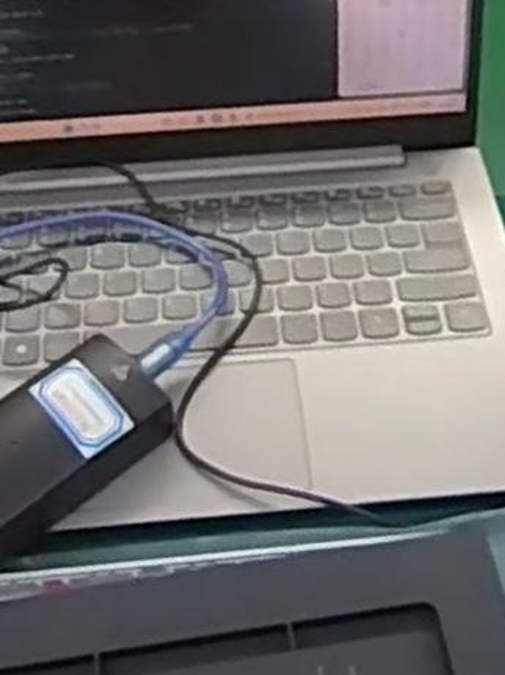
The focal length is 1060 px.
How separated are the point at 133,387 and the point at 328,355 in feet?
0.325

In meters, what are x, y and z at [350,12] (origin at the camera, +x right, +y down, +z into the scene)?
(0.051, -0.170, 0.552)

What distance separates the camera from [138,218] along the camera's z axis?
56.2 centimetres

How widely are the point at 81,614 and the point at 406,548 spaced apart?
0.135 metres

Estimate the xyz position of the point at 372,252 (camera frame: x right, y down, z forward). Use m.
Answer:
(0.062, -0.044, 0.545)

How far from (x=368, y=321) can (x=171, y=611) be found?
0.173m

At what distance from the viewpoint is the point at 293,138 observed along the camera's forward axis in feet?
1.932

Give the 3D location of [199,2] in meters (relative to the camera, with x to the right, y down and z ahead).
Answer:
(-0.027, -0.173, 0.547)

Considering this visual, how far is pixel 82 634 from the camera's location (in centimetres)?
42.4

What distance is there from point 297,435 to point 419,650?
111mm

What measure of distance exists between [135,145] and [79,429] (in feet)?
0.641

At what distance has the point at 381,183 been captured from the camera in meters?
0.576

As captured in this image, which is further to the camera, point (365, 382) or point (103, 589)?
point (365, 382)

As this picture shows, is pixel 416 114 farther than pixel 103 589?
Yes

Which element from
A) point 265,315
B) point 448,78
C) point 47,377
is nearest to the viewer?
point 47,377

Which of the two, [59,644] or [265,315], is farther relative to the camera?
[265,315]

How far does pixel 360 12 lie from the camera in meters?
0.553

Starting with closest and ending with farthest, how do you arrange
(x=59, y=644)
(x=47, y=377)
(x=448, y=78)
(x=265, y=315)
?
(x=59, y=644) < (x=47, y=377) < (x=265, y=315) < (x=448, y=78)

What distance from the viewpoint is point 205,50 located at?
1.838 feet

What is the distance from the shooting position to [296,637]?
41.5 cm

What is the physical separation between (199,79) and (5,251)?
0.138m

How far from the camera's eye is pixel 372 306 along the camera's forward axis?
0.524 metres

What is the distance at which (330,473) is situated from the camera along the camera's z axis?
468 millimetres
